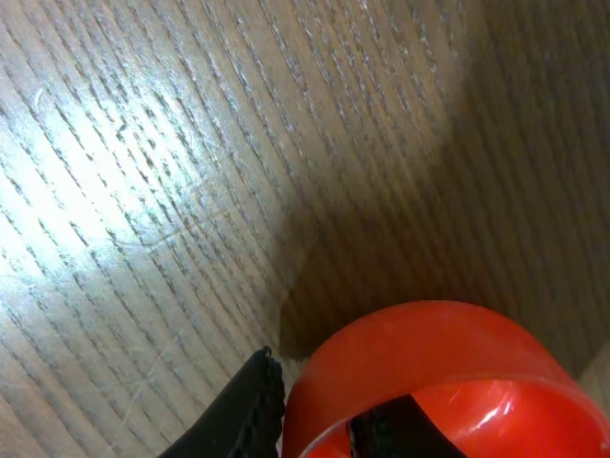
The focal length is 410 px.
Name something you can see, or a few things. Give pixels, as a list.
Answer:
- red cup (453,369)

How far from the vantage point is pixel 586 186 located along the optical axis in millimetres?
89

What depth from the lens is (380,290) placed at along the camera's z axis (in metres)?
0.097

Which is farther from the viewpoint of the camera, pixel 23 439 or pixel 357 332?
pixel 23 439

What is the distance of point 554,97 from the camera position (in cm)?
8.3

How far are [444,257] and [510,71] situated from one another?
0.041 m

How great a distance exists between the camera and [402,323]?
8.5cm

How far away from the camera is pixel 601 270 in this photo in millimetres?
96

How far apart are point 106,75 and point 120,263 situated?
4.0 centimetres

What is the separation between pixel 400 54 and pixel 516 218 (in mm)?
44

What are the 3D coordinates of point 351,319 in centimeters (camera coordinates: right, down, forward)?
(1.1, 2.2, 10.0)

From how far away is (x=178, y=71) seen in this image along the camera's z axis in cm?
8.1

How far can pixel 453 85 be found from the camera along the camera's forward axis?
3.23 inches

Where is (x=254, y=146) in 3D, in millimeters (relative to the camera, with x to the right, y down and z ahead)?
(-10, -17, 86)

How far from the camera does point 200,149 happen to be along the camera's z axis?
0.086m

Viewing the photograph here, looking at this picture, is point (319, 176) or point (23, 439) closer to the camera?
point (319, 176)

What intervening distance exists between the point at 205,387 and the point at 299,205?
2.14 inches
